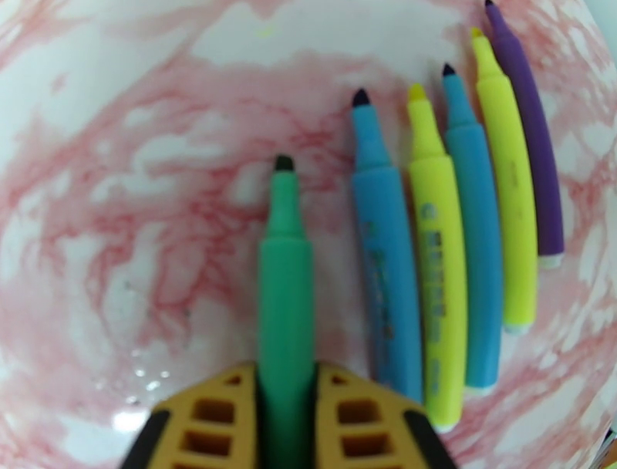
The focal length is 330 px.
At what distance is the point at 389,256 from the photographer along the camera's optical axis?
0.086 m

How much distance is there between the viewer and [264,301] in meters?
0.080

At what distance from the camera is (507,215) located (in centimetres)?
9.3

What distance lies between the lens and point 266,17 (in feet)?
0.319

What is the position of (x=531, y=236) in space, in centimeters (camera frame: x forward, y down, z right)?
(8.9, 0.5, 8.6)

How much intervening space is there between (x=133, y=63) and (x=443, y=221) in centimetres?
11.6

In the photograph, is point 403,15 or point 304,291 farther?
point 403,15

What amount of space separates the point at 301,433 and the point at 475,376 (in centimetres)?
6.6

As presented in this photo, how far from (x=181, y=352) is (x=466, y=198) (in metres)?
0.104

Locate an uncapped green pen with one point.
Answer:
(284, 270)

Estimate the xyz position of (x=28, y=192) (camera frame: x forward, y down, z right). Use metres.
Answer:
(0.090, -0.011, -0.100)

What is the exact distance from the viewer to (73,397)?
0.090m

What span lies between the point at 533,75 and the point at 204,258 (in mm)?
147

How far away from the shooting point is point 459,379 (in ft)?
0.288

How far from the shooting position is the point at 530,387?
0.106 metres

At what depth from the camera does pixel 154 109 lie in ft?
0.309
